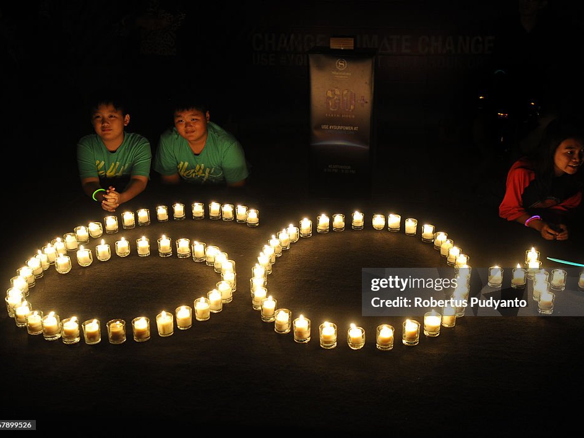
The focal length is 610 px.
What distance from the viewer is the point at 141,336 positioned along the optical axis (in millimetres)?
4064

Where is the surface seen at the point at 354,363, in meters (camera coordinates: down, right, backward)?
(0.91, 0.39, -3.83)

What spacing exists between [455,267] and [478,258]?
1.26 ft

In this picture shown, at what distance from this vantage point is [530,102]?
6.97 metres

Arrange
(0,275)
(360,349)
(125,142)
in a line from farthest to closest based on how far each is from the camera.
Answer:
(125,142) > (0,275) > (360,349)

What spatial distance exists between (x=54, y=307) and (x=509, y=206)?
4078 mm

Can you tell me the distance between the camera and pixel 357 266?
5.14 metres

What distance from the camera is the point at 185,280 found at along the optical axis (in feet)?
16.1

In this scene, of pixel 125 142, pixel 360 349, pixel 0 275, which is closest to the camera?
pixel 360 349

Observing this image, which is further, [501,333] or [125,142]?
[125,142]

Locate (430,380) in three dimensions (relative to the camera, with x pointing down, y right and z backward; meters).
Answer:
(0.98, 0.84, -3.66)

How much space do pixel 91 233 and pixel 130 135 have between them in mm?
1274

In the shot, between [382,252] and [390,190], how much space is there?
6.12 ft

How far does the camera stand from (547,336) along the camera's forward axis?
4091mm

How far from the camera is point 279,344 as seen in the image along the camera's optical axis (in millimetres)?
4044

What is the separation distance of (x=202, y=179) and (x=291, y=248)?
168cm

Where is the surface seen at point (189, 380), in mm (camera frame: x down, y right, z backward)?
(979, -622, -3704)

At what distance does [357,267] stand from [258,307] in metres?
1.07

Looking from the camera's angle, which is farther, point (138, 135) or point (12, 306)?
point (138, 135)

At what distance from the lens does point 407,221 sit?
5.68 metres

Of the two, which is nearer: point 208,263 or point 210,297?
point 210,297

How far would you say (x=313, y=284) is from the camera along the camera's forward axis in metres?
4.83

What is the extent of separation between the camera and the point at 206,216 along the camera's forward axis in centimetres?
616
